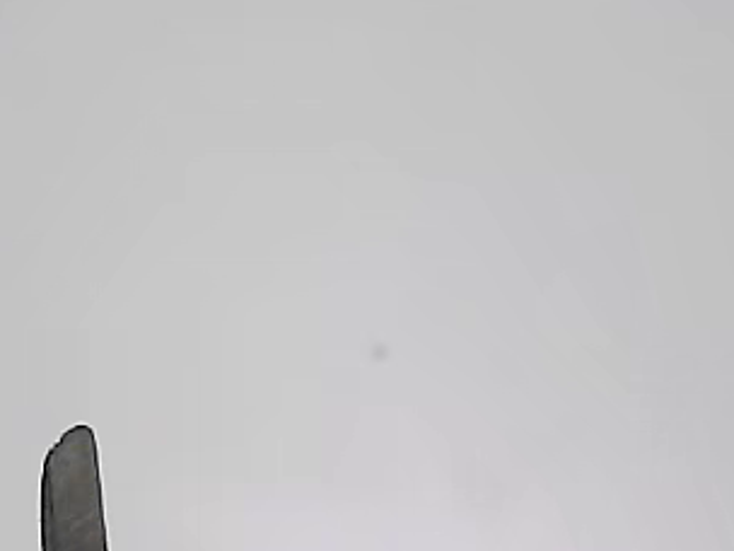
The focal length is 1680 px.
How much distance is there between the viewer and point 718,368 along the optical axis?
311mm

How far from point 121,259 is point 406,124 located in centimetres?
6.3

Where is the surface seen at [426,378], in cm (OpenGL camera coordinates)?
(1.1, -1.9, -31.2)

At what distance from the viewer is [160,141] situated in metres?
0.338

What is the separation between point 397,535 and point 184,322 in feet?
0.194

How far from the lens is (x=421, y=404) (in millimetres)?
310

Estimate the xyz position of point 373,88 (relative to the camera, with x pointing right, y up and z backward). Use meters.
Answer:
(0.001, 0.038, -0.342)

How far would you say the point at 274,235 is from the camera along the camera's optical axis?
1.074 feet

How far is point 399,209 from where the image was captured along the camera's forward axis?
329mm

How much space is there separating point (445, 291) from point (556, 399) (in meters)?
0.031

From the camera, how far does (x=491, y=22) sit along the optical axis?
34.8 centimetres

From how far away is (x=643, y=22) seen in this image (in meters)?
0.347

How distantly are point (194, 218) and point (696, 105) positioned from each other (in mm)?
105

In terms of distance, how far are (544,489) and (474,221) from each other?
5.7 cm

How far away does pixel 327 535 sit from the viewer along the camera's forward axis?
0.299 metres

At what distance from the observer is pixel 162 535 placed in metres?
0.300

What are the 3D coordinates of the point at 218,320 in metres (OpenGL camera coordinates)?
(-0.028, -0.009, -0.320)

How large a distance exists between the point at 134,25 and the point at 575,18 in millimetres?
94
